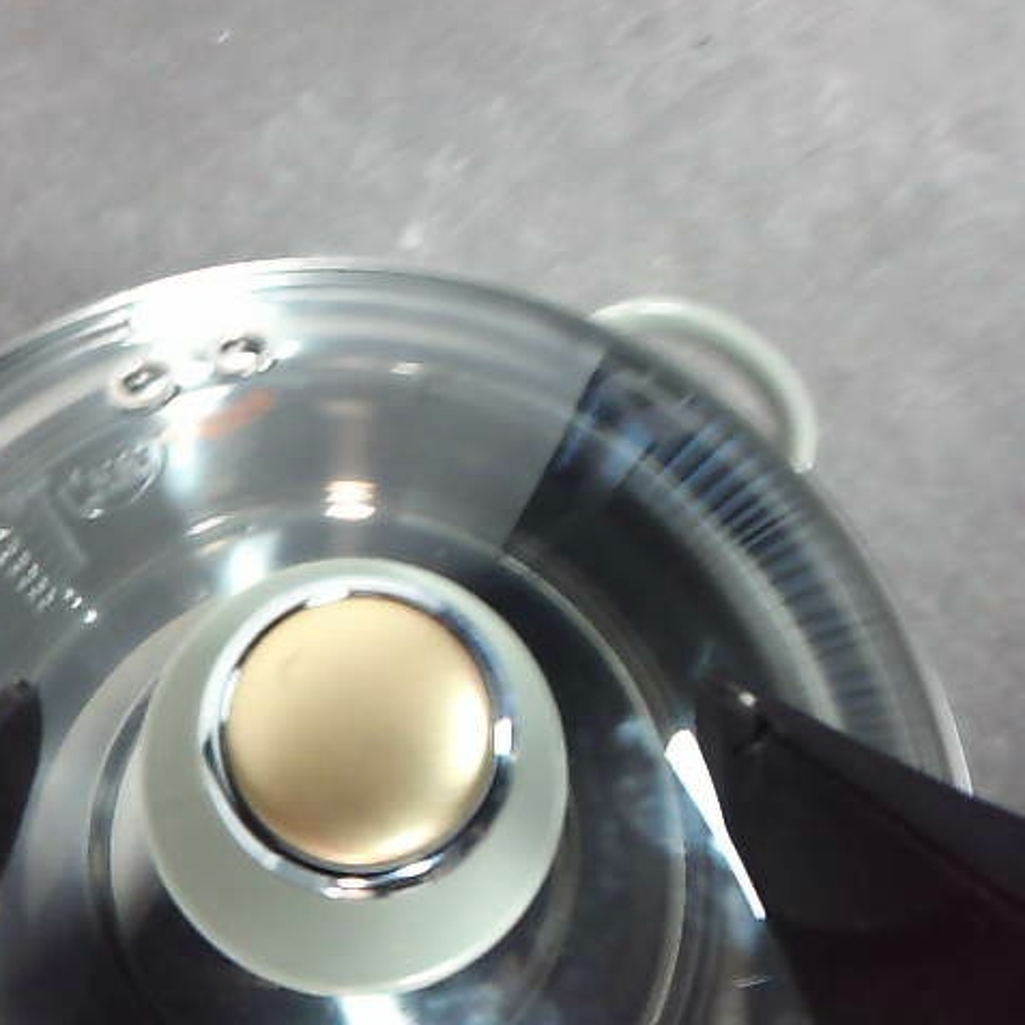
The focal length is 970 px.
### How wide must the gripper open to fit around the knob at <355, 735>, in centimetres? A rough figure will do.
Close to 4 centimetres.

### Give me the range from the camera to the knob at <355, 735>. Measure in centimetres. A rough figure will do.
I'd estimate 14 centimetres.

